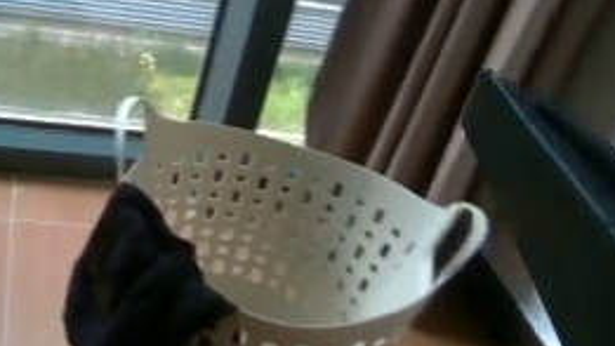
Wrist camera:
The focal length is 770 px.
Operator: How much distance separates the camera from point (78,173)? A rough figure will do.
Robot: 49 in
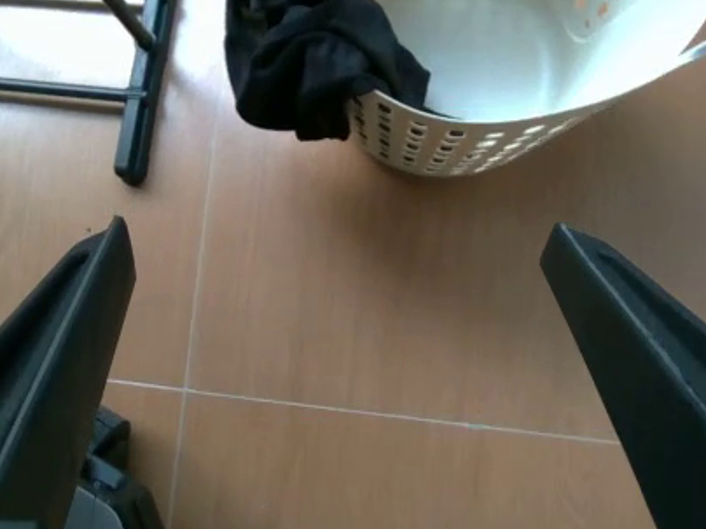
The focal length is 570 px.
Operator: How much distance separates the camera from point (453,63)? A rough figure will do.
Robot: 31 in
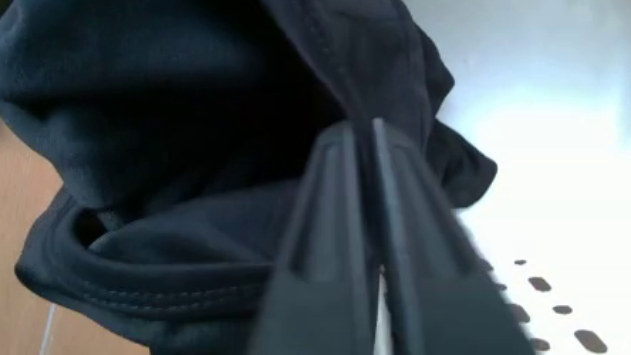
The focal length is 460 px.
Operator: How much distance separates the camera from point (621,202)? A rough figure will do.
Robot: 15 in
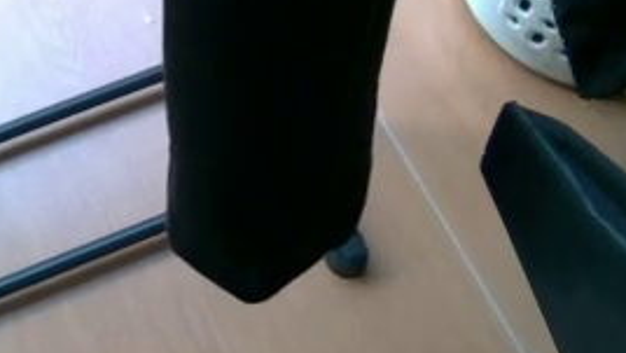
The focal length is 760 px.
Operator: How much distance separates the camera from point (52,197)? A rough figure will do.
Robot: 32 in
